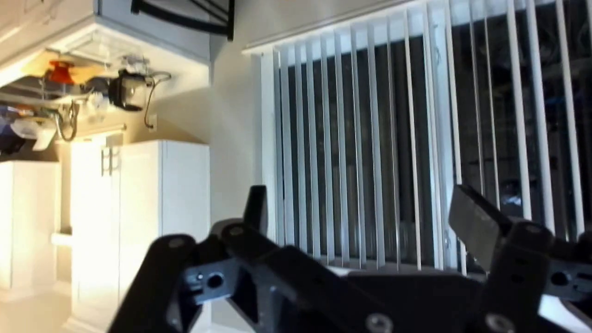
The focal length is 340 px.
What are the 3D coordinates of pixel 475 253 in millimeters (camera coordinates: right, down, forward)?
(73, 35, 140)

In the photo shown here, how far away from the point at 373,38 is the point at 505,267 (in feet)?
4.51

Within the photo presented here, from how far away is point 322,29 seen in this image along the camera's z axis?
1.39 m

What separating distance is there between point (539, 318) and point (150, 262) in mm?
102

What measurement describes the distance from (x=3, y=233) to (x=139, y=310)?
10.996 ft

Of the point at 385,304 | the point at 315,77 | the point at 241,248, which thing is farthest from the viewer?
the point at 315,77

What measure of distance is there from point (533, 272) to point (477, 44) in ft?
4.18

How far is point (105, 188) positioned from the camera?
176.1 centimetres

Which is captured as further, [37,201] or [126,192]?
[37,201]

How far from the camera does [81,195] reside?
1.88m

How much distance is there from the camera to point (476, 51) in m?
1.15

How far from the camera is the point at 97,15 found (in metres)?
1.20

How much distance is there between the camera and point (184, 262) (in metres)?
0.10

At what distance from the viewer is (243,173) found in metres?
1.61

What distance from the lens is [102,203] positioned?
177.7 cm

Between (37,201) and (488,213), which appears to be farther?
(37,201)

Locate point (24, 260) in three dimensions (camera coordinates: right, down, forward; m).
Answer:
(-2.084, 0.710, 2.594)

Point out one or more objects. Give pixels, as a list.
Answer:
- blinds (342, 138)
